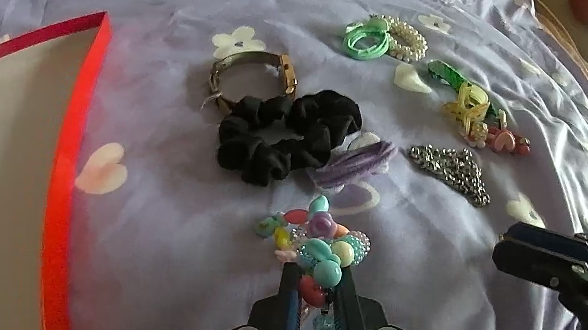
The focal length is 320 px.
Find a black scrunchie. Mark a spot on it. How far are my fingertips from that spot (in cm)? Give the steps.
Where the fingertips would meet: pixel (315, 276), depth ≈ 13.1 cm
Black scrunchie: pixel (323, 118), depth ≈ 17.9 cm
Forward = object depth − fingertip depth = 17.9 − 13.1 = 4.8 cm
Right of the fingertips ≈ 0.4 cm
Down from the fingertips ≈ -7.7 cm
Total distance = √(forward² + right² + down²) = √(4.8² + 0.4² + (-7.7)²) = 9.1 cm
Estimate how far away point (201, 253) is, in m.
0.145
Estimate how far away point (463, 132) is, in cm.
23.6
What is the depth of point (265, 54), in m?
0.224
